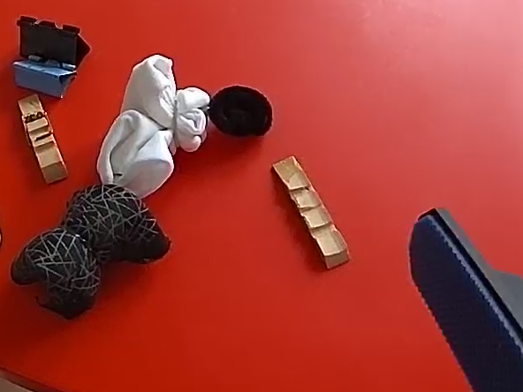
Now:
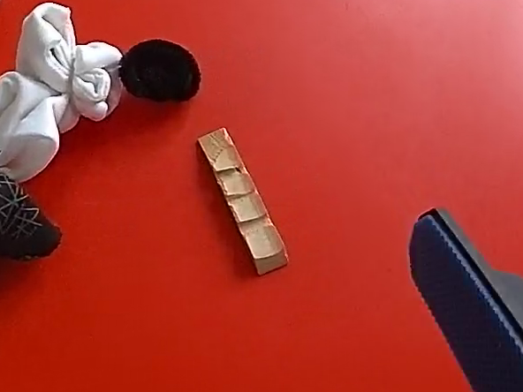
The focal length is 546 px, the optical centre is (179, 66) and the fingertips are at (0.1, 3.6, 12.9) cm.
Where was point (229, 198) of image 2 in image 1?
[301, 209]
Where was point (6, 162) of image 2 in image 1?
[127, 183]
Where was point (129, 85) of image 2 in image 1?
[217, 122]
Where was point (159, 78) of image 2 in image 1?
[242, 117]
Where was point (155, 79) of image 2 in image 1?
[240, 118]
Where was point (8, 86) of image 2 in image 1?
[128, 121]
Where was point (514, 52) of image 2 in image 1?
[522, 96]
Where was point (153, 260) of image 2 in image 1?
[244, 259]
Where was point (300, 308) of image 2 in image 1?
[361, 294]
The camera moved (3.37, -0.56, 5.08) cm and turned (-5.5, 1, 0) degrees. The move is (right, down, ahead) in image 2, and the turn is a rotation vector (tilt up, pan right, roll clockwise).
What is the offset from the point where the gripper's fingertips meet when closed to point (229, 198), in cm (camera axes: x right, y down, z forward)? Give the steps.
In image 1: (301, 209)
Lens distortion: too large to triangulate
Depth ≈ 19.4 cm
Right of the camera = (x - centre x) · depth / focal length = (229 - 179) · 19.4 / 546 = 1.8 cm
Down from the camera = (y - centre y) · depth / focal length = (198 - 66) · 19.4 / 546 = 4.7 cm
From the fingertips = (right, down, depth) - fingertips = (1.8, 4.7, 19.4) - (0.1, 3.6, 12.9) = (1.7, 1.1, 6.5) cm
Is that point where the fingertips would close? no
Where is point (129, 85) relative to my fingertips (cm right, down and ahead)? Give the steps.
In image 1: (217, 122)
Lens distortion: small
With the camera's turn undone = (217, 122) rotated by (5.5, -1, 0) degrees = (207, 69)
Shift in x = 207 - 129 = 78 px
Pixels from centre = 207 - 179 = 28 px
Depth = (focal length · move right - pixels from centre · move ahead) / shift = (546 · 3.37 - 28 · 5.08) / 78 = (1840.02 - 142.24) / 78 = 1697.78 / 78 = 21.8 cm
Right of the camera = (x - centre x) · depth / focal length = (129 - 179) · 21.8 / 546 = -2.0 cm
Down from the camera = (y - centre y) · depth / focal length = (85 - 66) · 21.8 / 546 = 0.8 cm
From the fingertips = (right, down, depth) - fingertips = (-2.0, 0.8, 21.8) - (0.1, 3.6, 12.9) = (-2.1, -2.8, 8.9) cm
Is that point where the fingertips would close? no
